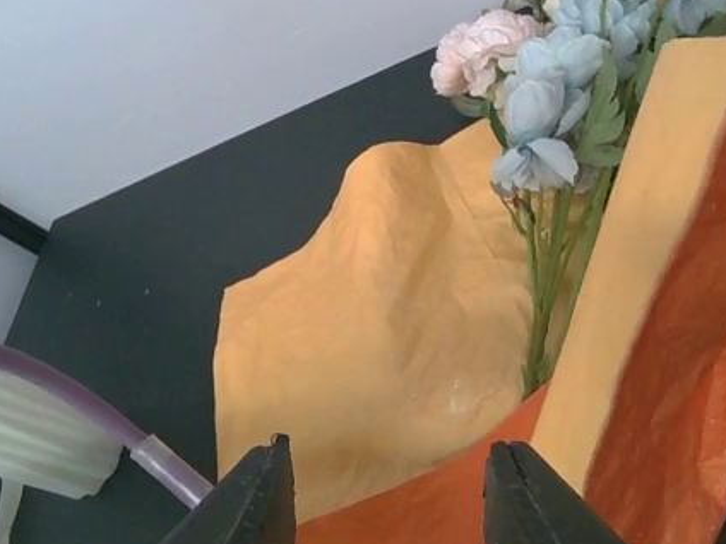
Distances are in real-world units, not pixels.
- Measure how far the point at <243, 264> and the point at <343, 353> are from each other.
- around 0.195 m
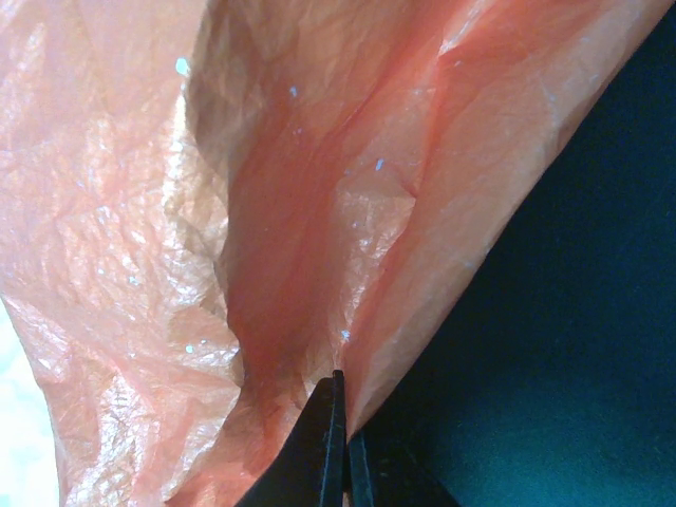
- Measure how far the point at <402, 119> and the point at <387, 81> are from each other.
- around 0.012 m
